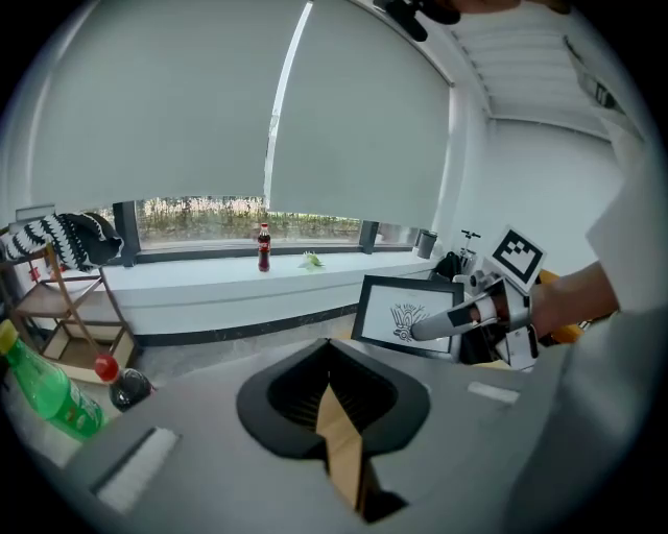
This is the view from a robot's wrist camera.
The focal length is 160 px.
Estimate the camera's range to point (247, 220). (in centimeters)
90.0 centimeters
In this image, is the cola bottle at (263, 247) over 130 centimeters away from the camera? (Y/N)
N
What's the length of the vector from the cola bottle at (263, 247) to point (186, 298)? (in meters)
0.446 meters
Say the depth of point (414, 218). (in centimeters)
139.6 centimeters
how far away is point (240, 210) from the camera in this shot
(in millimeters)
853 millimeters
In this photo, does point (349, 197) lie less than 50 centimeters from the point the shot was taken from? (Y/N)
N
